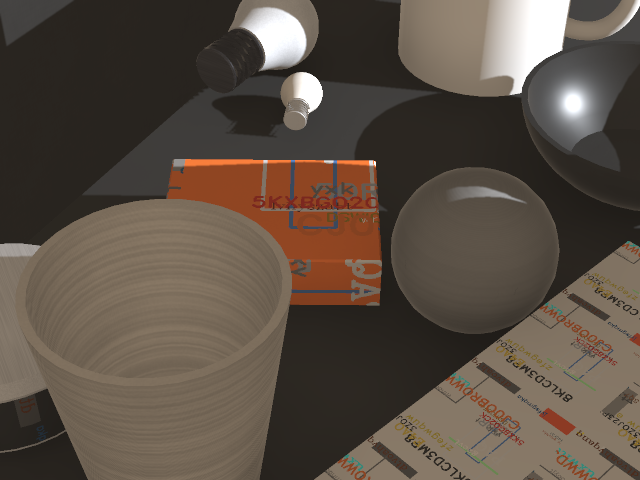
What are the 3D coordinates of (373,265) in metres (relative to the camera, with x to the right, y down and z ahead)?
(0.022, 0.010, 0.454)

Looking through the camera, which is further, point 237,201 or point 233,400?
point 237,201

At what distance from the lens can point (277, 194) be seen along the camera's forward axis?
48.5cm

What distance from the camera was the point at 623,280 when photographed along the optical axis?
44.0 centimetres

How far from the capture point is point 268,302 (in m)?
0.362

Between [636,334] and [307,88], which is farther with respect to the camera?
[307,88]

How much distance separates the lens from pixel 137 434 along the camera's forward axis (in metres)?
0.326

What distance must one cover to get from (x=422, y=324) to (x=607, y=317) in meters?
0.077

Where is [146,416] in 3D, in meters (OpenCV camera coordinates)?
(-0.050, 0.051, 0.319)

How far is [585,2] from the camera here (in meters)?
0.672

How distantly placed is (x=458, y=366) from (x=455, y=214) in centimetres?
6.5

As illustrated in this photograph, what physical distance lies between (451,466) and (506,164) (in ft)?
0.706

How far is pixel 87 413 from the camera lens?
0.325m

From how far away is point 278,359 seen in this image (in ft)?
1.138

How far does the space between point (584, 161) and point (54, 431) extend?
9.78 inches

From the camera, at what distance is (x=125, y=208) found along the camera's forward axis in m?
0.367

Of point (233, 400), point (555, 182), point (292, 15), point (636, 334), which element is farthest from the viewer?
point (292, 15)
